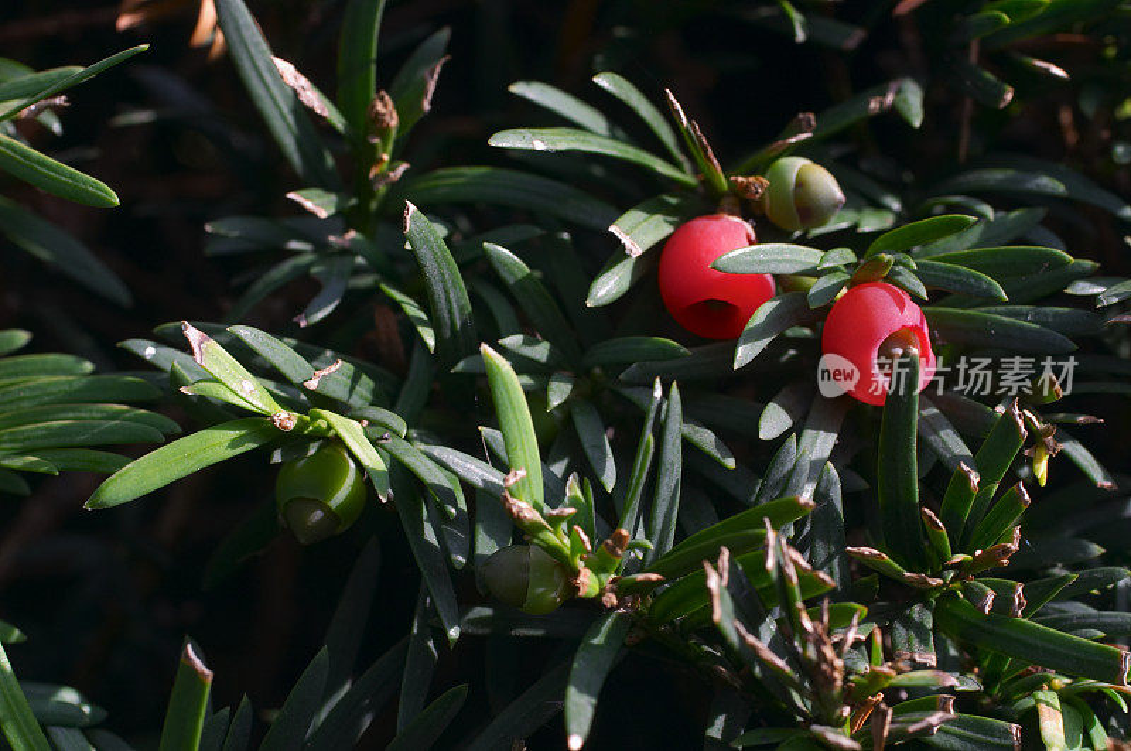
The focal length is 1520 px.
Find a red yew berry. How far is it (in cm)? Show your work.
Pixel: (706, 283)
Opposite edges: (699, 217), (721, 338)
Span in the image = √((721 − 699)² + (338 − 217)²) = 123 px
Physical span ≈ 1.0 cm
Depth = focal length × physical span ÷ span in the image = 1520 × 1.0 ÷ 123 = 12.4 cm
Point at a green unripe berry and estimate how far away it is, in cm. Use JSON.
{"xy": [320, 494], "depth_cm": 12.2}
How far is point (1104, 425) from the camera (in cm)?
15.4
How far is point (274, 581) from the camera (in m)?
0.169
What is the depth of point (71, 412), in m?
0.130
